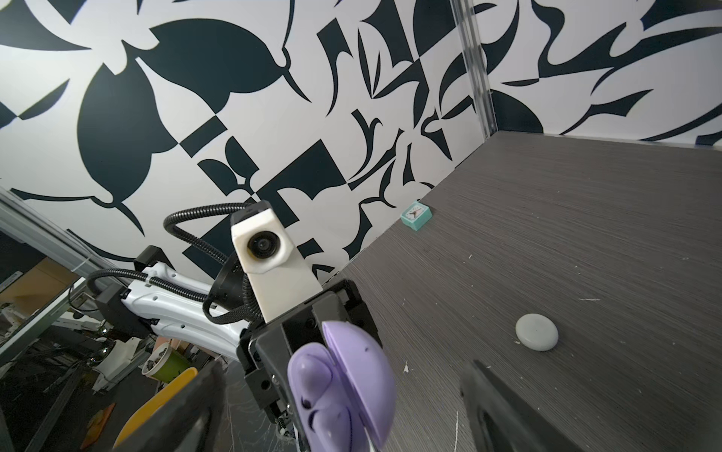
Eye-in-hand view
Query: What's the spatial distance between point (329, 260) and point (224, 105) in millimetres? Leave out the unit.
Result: 462
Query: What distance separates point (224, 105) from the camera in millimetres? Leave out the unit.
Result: 536
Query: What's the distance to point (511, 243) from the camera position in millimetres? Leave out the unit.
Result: 492
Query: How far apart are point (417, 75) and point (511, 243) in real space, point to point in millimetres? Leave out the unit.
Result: 472
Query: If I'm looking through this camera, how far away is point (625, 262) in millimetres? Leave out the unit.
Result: 376
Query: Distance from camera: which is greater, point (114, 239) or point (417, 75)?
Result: point (417, 75)
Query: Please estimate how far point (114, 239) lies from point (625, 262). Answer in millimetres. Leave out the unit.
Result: 933
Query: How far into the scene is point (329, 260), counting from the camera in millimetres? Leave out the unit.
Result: 775
